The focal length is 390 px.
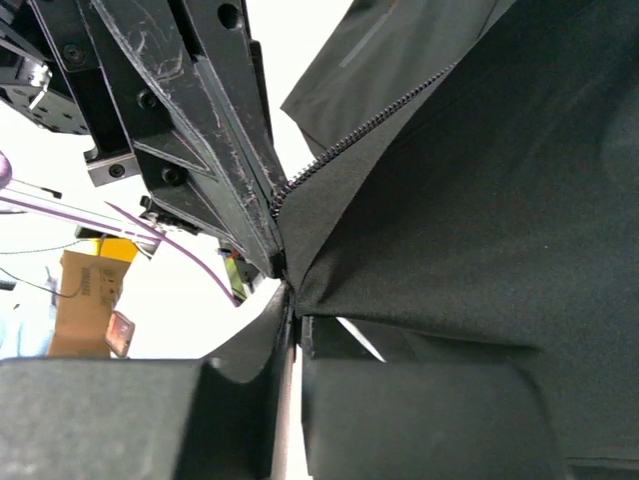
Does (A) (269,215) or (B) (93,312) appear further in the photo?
(B) (93,312)

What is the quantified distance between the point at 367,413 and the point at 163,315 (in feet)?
2.572

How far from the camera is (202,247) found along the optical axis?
67.8cm

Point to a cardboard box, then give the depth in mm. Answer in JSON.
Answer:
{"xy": [84, 311], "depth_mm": 1031}

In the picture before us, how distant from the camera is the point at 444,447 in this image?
0.029 meters

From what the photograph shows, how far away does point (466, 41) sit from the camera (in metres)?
0.353

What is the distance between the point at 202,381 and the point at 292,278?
0.281 ft

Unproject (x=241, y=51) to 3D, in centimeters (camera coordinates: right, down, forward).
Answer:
(-2.5, -6.2, 12.3)

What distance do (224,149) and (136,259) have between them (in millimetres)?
978

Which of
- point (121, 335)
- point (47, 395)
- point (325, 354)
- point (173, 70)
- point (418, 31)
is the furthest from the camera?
point (121, 335)

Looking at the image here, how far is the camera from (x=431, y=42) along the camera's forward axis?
390 millimetres

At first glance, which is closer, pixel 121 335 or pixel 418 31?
pixel 418 31

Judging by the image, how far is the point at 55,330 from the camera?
0.938 metres

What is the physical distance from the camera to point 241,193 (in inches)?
4.63

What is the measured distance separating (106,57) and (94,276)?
1.213m

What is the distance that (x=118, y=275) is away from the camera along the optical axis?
1221 mm

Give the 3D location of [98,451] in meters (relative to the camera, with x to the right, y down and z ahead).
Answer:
(-0.017, 0.015, 0.029)

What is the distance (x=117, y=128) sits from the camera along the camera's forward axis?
160mm
